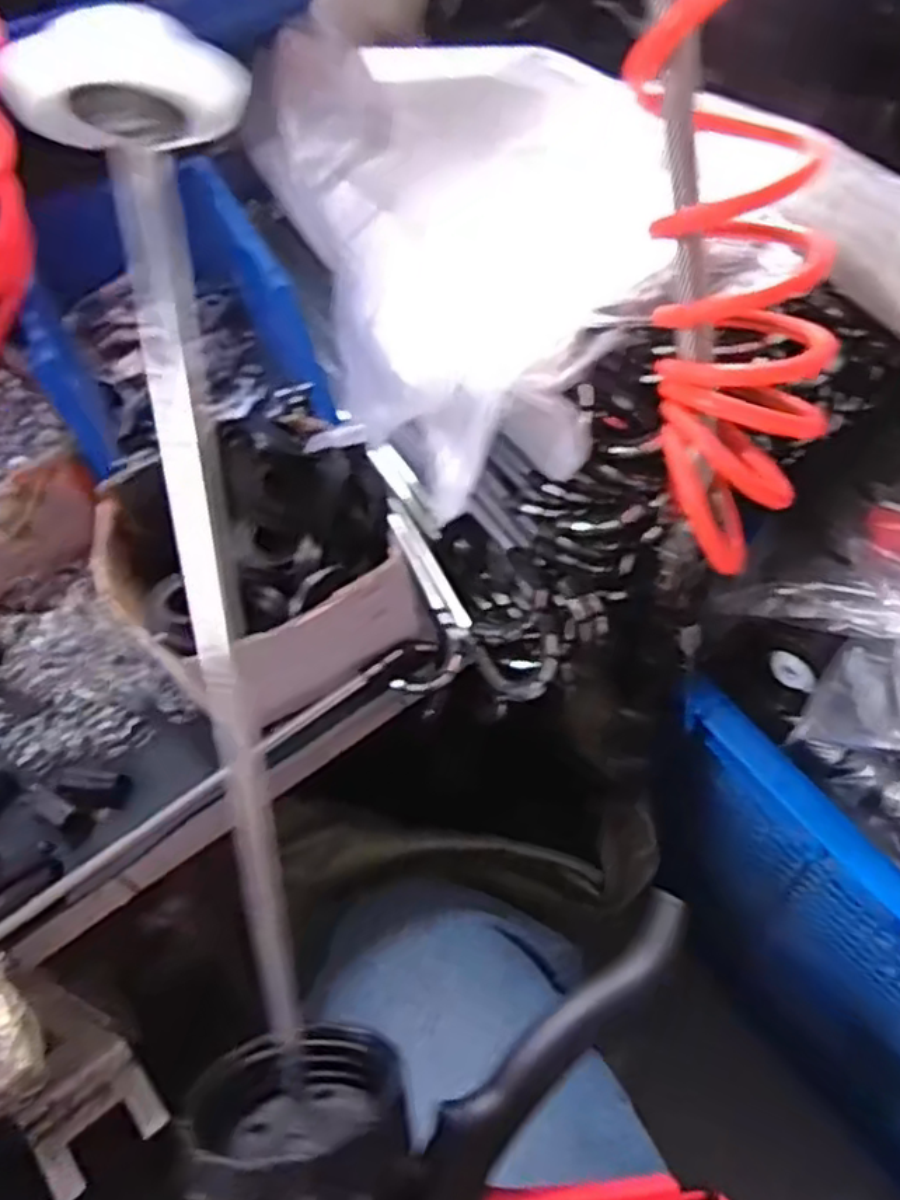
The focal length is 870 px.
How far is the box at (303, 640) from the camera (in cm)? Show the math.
Endpoints: (95, 512), (430, 636)
Real size ≈ 19.7 cm
Size in the image = √((430 - 95)² + (636 - 512)²) = 357 px
Distance from the camera = focal length · real size / size in the image = 870 · 19.7 / 357 = 48.0 cm
